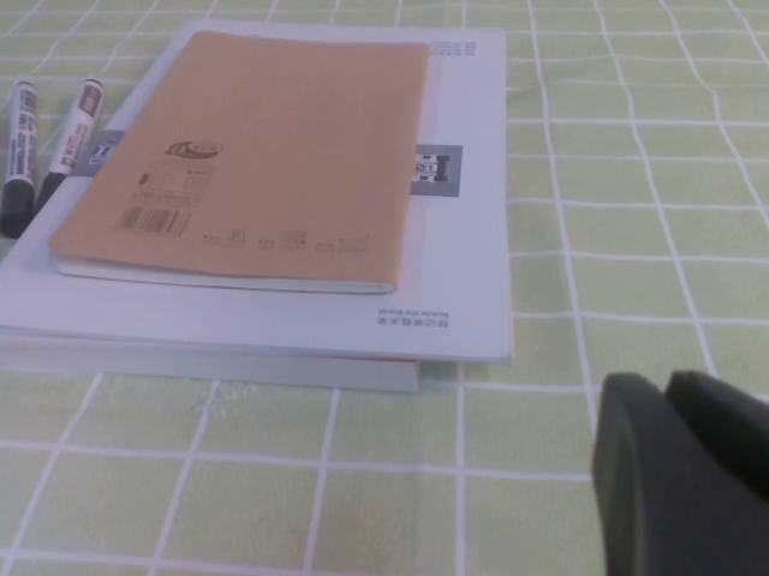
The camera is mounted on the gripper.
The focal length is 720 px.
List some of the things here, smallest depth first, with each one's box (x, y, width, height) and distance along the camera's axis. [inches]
1. white book: [0, 20, 513, 342], 11.2 in
2. white book: [0, 331, 419, 61], 11.4 in
3. brown notebook: [49, 32, 380, 261], 13.6 in

